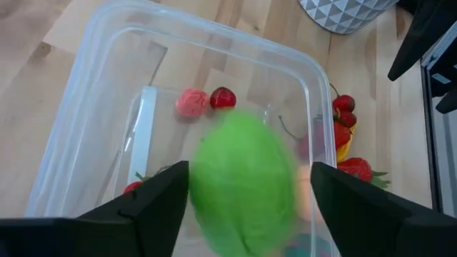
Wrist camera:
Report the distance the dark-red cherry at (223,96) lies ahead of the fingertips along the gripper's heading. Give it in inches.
4.1
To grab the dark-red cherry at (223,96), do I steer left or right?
left
